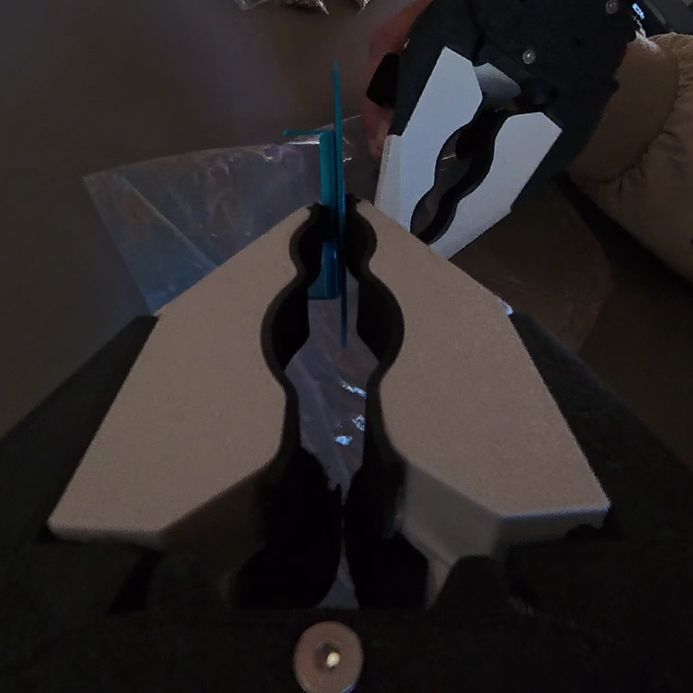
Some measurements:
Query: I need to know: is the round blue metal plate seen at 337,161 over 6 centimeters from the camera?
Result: yes
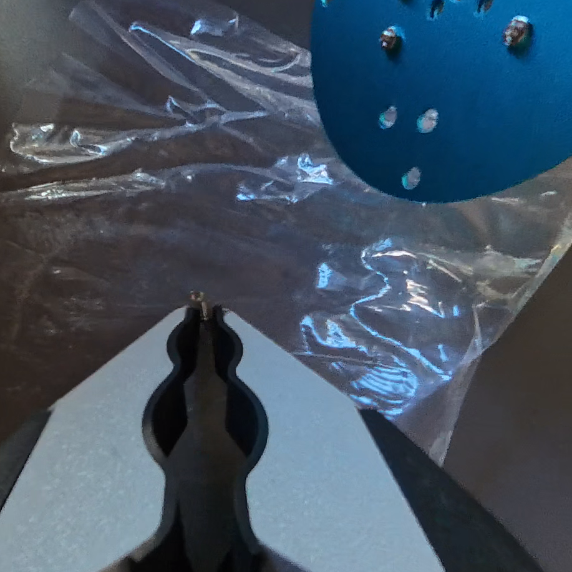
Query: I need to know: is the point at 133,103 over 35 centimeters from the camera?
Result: no
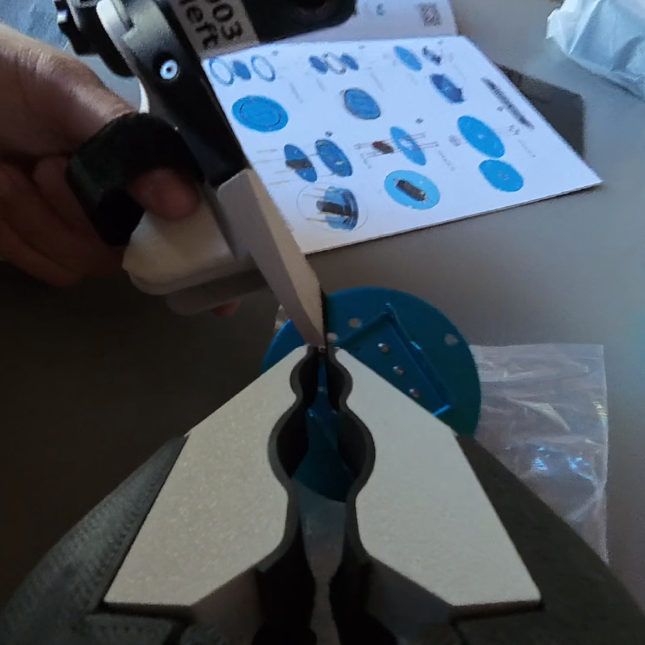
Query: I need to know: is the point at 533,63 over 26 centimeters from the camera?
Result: yes
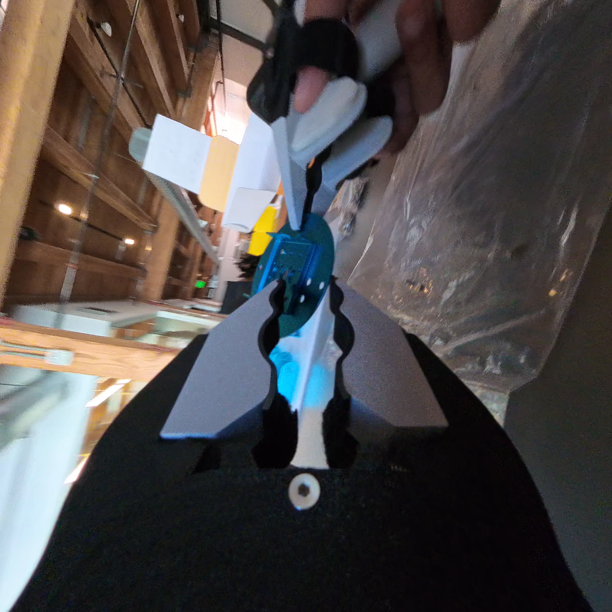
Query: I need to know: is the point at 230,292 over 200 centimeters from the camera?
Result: yes
